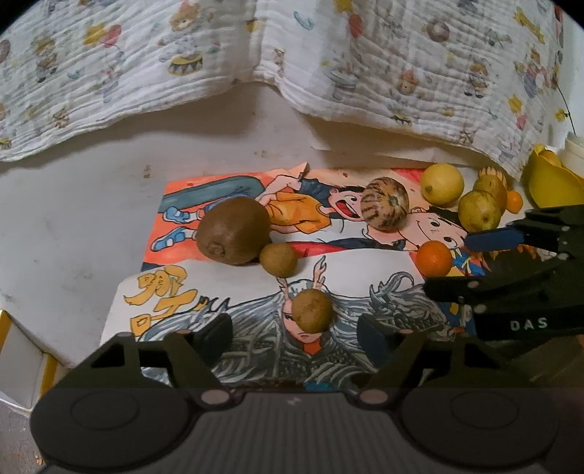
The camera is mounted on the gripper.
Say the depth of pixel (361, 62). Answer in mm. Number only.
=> 206
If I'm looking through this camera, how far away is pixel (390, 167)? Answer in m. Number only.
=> 0.348
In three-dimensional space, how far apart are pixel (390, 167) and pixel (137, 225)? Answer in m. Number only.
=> 0.369
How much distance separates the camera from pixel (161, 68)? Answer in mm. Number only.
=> 196
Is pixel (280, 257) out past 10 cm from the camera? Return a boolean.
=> true
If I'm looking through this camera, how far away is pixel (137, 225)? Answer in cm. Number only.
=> 34.2
